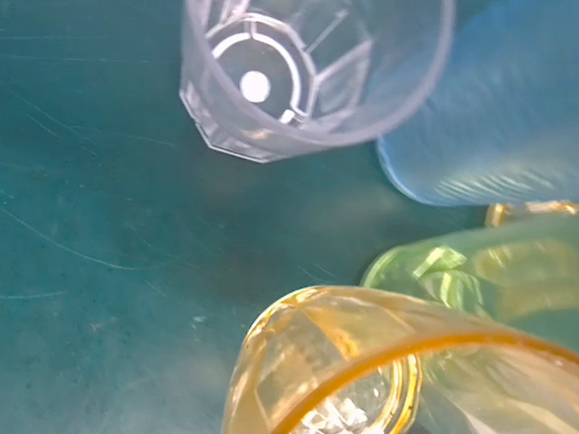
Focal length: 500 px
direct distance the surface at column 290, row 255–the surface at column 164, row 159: 7.2 cm
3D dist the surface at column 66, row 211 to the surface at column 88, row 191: 1.2 cm
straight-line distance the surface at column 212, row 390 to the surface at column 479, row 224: 15.6 cm
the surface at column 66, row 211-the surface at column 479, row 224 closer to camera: the surface at column 66, row 211
